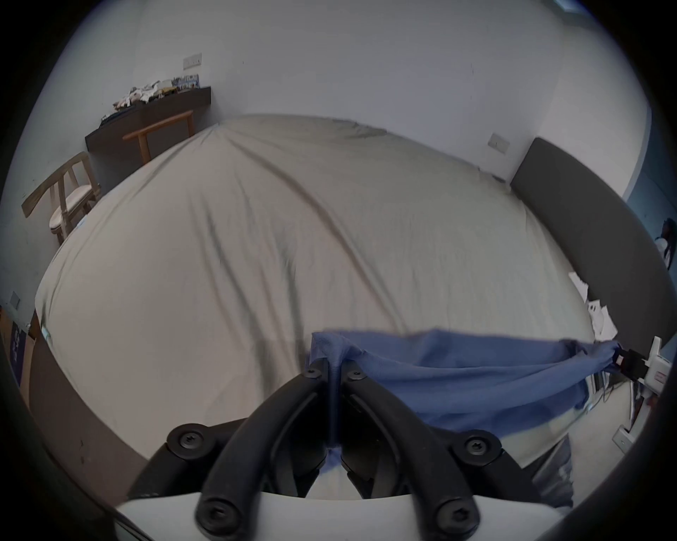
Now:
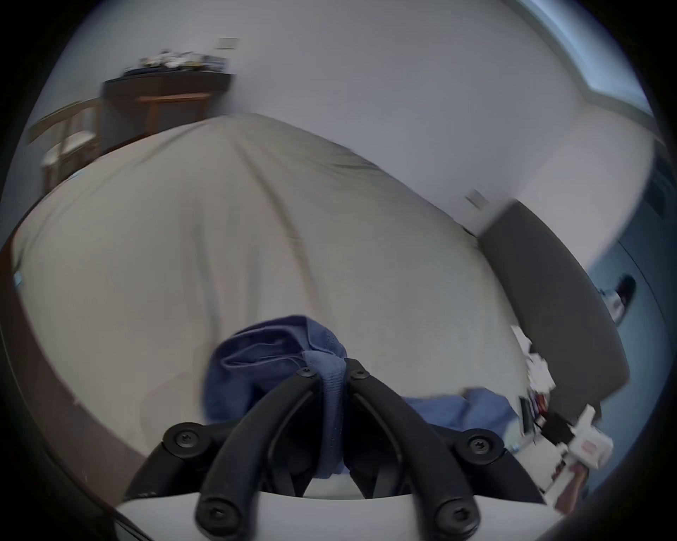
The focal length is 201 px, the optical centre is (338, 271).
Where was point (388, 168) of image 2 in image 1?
[399, 131]
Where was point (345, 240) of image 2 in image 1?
[378, 204]
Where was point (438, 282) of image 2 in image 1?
[486, 233]
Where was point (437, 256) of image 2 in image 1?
[476, 206]
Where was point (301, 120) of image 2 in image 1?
[296, 106]
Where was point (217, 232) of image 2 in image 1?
[235, 226]
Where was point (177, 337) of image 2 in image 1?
[209, 351]
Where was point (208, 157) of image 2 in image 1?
[211, 162]
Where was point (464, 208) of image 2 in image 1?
[487, 155]
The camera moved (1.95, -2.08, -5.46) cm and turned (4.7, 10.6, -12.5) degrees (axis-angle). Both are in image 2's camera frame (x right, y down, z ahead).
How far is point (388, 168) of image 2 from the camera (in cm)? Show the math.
In image 1: (399, 131)
Lens distortion: too large to triangulate
Depth ≈ 121.4 cm
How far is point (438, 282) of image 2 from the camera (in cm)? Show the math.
In image 1: (486, 233)
Lens distortion: too large to triangulate
Depth ≈ 61.0 cm
